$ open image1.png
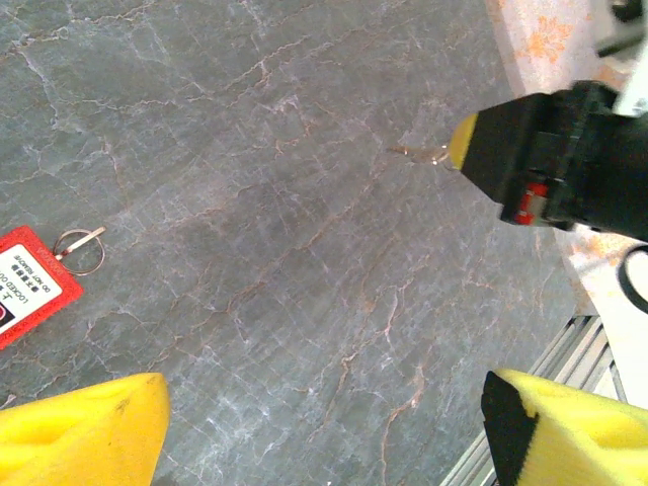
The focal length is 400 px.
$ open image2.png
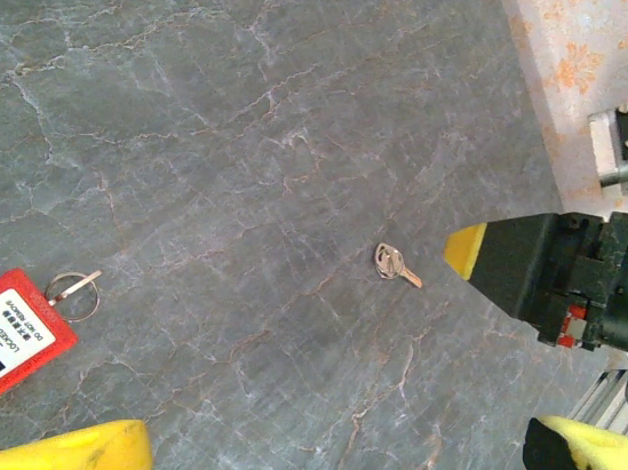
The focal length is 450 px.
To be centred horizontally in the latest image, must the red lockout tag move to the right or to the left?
right
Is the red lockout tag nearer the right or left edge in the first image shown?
left
